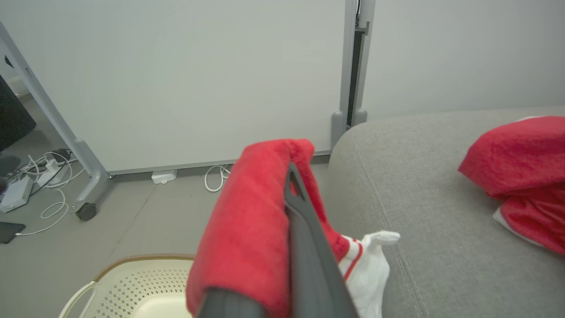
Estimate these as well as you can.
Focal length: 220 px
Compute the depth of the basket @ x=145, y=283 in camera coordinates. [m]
0.492 m

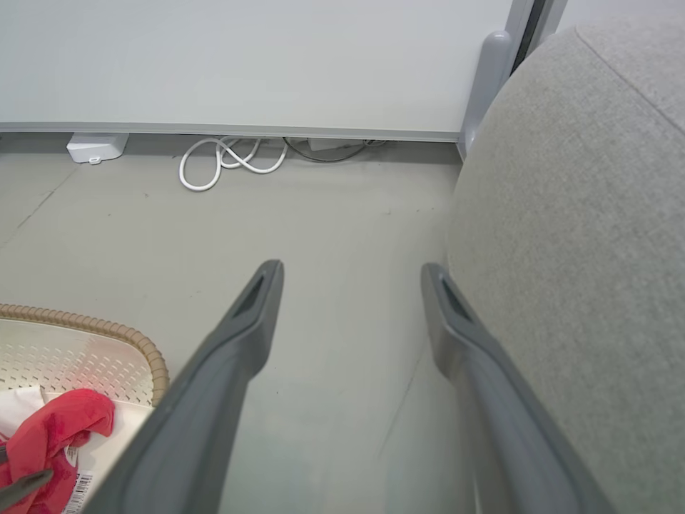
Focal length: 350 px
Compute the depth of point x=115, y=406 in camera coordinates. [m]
0.360 m

